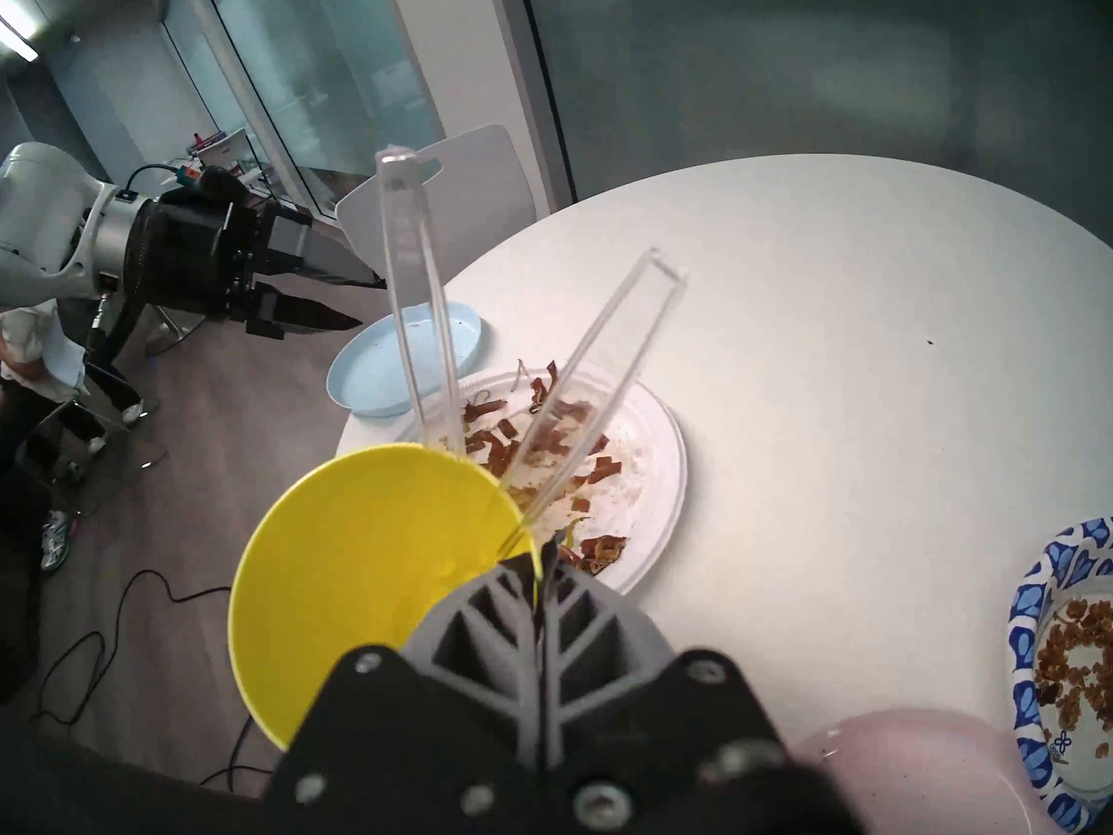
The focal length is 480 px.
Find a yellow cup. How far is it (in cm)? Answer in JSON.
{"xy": [390, 526], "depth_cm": 16.0}
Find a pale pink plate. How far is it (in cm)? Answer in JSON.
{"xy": [948, 805], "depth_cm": 16.7}
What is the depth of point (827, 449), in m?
0.324
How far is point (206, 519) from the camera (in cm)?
164.8
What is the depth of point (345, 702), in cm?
6.7
